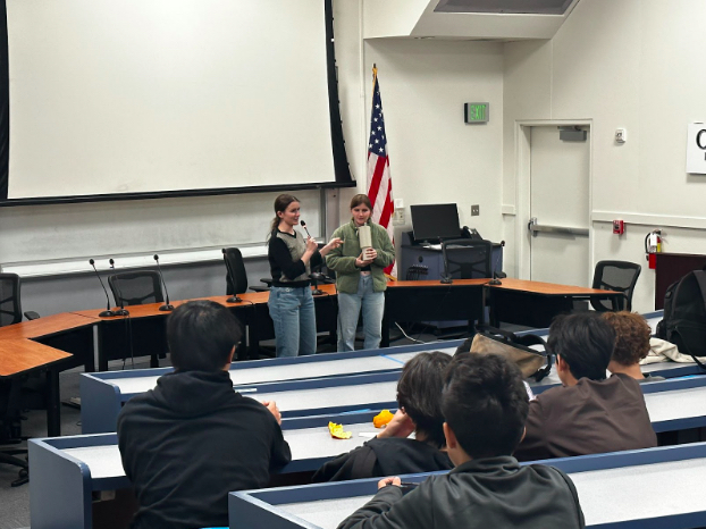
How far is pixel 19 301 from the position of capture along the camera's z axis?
643 centimetres

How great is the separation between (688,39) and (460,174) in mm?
2772

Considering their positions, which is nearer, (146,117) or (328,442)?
(328,442)

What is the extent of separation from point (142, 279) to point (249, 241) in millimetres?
1622

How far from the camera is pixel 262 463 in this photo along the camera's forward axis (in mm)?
2684

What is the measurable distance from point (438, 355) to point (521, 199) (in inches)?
295

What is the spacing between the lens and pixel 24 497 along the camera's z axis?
4.78 metres

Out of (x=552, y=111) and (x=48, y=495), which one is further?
(x=552, y=111)

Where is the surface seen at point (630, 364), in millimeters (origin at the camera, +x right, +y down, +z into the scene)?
(1102, 399, 3561)

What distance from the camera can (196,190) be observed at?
8.16m

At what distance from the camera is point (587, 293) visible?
729 cm

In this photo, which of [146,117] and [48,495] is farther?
[146,117]

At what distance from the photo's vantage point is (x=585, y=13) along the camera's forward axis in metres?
8.88

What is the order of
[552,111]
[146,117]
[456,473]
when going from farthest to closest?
[552,111], [146,117], [456,473]

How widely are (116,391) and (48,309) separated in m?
4.15

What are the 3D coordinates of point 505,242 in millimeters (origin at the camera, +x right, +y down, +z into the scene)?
(1735, -251, 10188)

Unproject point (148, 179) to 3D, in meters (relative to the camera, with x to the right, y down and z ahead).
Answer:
(-1.81, -0.75, 7.93)

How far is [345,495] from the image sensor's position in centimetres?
254

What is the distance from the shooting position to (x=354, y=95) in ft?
29.5

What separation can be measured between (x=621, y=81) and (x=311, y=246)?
4.06 meters

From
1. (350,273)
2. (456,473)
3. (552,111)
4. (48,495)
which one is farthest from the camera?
(552,111)

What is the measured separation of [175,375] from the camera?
8.79 feet

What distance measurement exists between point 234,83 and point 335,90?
1.07 meters
